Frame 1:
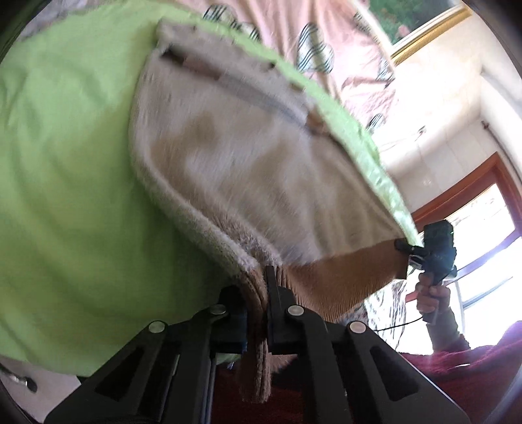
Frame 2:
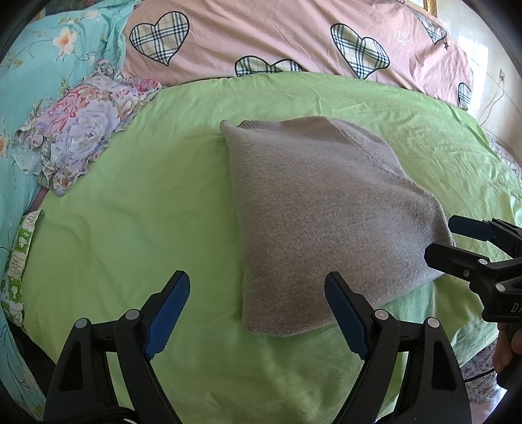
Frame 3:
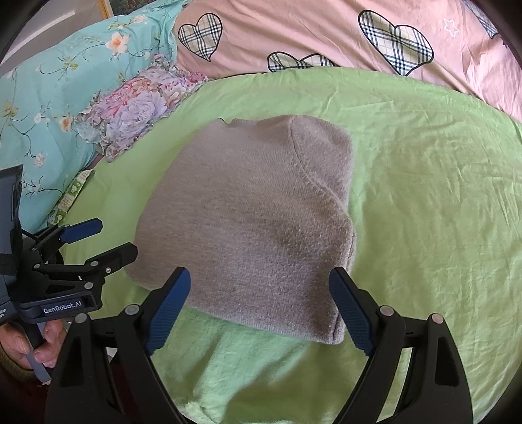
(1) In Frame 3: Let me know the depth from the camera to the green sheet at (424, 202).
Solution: 179 millimetres
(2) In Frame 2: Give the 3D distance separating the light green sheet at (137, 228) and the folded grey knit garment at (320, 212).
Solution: 210 millimetres
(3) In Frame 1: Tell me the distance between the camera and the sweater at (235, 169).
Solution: 168 millimetres
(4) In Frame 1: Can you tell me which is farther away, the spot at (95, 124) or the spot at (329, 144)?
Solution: The spot at (329, 144)
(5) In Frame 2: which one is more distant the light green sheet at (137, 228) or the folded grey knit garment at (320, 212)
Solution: The light green sheet
